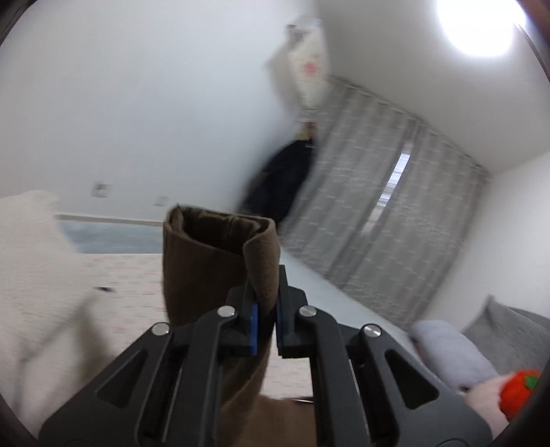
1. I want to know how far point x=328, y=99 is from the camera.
2224 mm
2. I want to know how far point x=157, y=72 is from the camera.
729 mm
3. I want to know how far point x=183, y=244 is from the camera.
117 mm
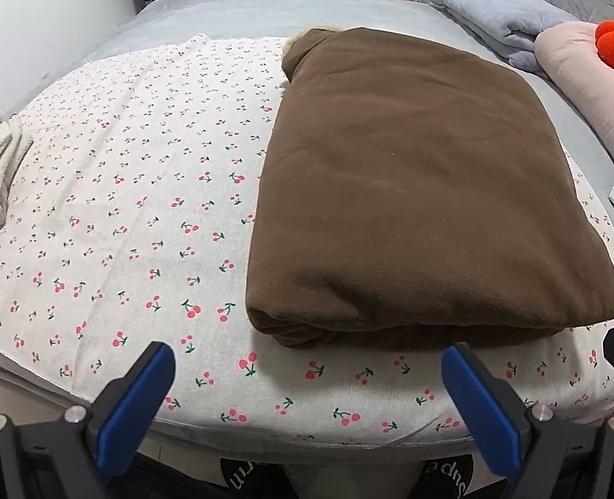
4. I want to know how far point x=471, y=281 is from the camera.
142 mm
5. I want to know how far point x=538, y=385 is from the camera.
157 mm
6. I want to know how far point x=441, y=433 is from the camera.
152 mm
